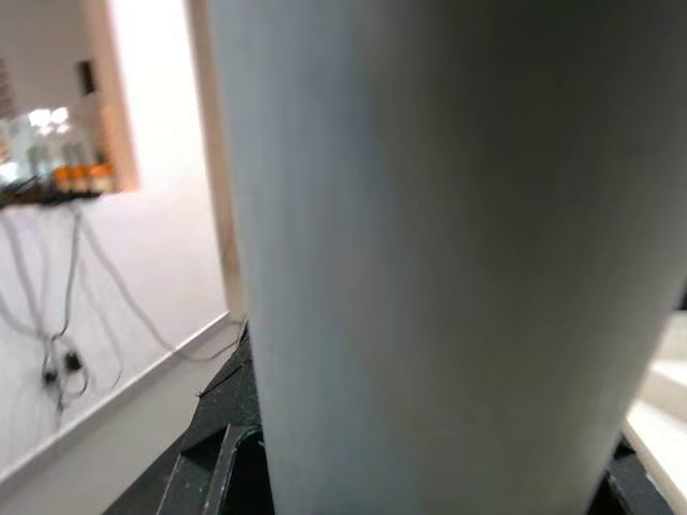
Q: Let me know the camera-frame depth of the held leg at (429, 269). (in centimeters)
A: 4.8 cm.
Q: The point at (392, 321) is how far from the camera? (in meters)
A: 0.050 m.
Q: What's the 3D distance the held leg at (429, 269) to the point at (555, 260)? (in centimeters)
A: 1.3 cm.
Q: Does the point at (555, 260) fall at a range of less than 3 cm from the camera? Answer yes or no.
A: No.
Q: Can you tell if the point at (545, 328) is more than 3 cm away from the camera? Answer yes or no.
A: Yes.
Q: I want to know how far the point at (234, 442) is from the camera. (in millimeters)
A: 65 mm.
